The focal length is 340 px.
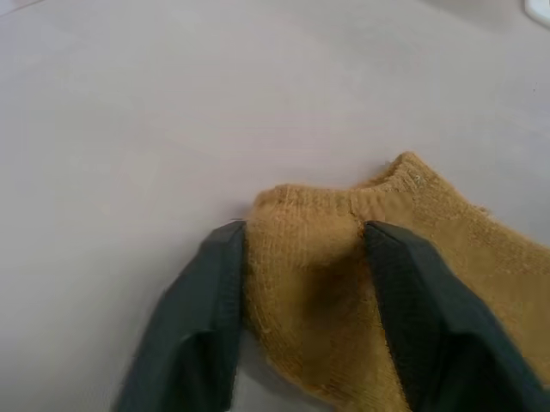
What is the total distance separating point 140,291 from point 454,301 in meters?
0.070

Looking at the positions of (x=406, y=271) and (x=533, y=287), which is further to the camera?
(x=533, y=287)

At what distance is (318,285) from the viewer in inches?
3.60

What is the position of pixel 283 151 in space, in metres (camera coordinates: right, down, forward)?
(0.003, -0.019, 0.112)

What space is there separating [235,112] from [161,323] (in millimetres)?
82

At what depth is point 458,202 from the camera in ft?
0.397

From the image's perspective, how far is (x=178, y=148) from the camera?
11.0 centimetres

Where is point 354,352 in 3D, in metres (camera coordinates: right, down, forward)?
(0.020, 0.037, 0.087)

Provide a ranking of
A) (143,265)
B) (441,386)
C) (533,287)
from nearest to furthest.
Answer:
(441,386) → (143,265) → (533,287)

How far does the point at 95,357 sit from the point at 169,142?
0.065 meters

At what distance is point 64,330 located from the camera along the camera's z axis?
78 mm

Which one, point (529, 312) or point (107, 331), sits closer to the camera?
point (107, 331)

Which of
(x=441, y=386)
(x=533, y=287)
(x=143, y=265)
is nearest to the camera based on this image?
(x=441, y=386)

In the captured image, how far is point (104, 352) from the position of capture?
0.251 ft

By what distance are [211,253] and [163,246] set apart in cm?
1.8

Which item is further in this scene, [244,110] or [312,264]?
[244,110]

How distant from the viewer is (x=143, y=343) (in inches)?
2.36

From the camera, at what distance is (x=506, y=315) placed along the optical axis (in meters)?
0.107

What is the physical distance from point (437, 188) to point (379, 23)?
0.365 ft

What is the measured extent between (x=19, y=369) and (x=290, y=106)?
0.112 metres

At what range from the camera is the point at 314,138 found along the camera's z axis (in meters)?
0.120

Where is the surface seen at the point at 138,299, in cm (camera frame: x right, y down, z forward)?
(-3.3, 2.2, 8.3)

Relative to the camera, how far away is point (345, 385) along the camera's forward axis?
0.083m
